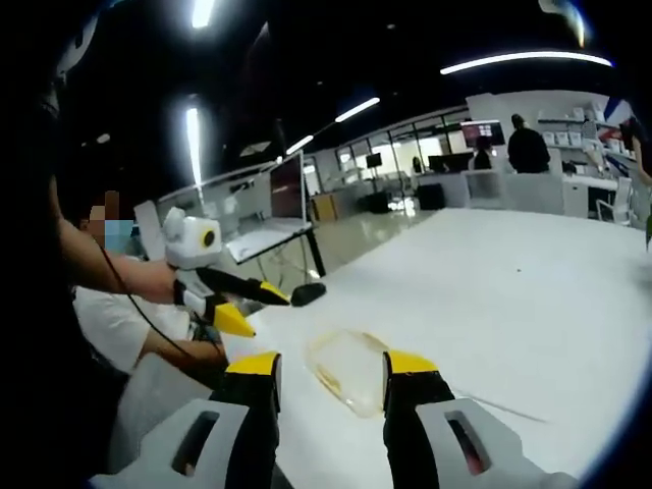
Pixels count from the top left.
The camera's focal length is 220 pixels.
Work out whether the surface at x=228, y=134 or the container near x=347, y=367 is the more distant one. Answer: surface at x=228, y=134
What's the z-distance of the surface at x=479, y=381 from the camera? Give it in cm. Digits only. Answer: 19.9
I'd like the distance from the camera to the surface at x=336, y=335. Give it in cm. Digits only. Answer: 39.3
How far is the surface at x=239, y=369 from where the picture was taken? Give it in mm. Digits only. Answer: 80
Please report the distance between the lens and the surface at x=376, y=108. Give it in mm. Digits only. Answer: 4773
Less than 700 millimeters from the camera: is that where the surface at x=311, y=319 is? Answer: Yes.
